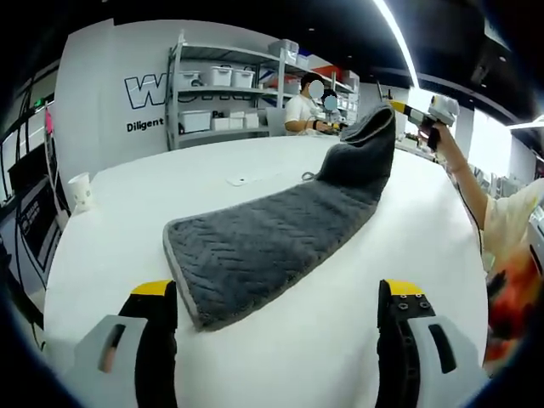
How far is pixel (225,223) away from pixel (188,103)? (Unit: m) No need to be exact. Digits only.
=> 2.55
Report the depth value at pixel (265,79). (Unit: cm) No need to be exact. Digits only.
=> 265
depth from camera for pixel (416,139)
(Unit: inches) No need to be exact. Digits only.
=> 107
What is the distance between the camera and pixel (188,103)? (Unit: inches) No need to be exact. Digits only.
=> 80
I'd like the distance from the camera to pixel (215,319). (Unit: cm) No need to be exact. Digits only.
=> 13
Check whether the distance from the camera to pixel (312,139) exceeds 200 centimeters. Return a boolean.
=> false
